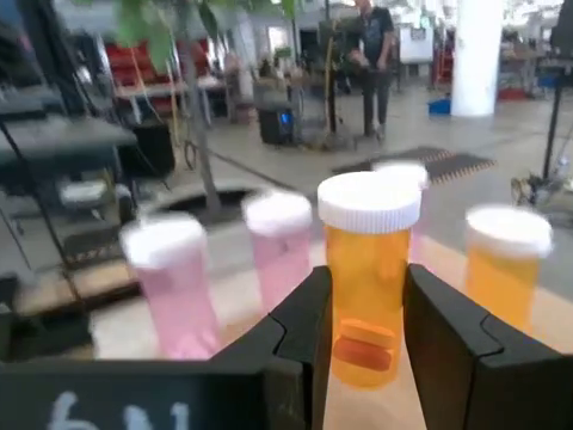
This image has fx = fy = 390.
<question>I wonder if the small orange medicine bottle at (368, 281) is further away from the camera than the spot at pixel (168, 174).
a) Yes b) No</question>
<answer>b) No</answer>
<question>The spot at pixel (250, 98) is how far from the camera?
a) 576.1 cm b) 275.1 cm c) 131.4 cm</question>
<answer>a) 576.1 cm</answer>
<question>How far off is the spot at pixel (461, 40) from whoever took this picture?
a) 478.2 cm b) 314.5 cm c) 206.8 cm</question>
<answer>a) 478.2 cm</answer>
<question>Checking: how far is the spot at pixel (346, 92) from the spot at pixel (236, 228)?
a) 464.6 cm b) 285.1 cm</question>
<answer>a) 464.6 cm</answer>
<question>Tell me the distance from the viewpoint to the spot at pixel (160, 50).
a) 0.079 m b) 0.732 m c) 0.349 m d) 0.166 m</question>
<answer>c) 0.349 m</answer>
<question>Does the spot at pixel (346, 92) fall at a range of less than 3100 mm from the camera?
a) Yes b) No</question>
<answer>b) No</answer>
